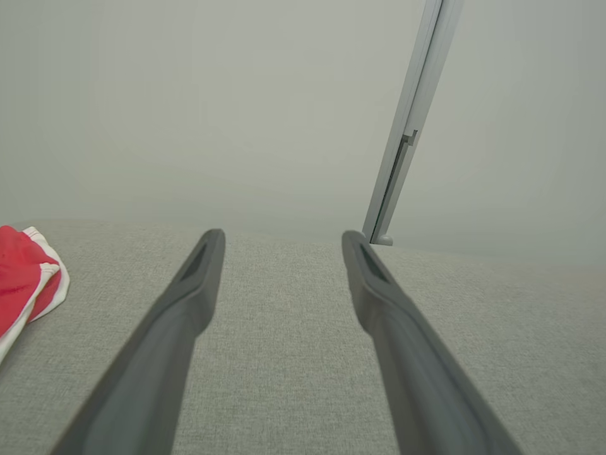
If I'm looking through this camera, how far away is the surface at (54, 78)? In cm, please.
Approx. 56.3 centimeters

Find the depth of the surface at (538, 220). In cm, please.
Approx. 78.7 centimeters

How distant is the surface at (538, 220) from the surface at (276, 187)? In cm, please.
Approx. 66.9 centimeters

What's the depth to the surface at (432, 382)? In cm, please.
Approx. 6.0 centimeters

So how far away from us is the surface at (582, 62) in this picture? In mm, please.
Approx. 611 millimeters

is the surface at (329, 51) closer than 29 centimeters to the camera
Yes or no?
No

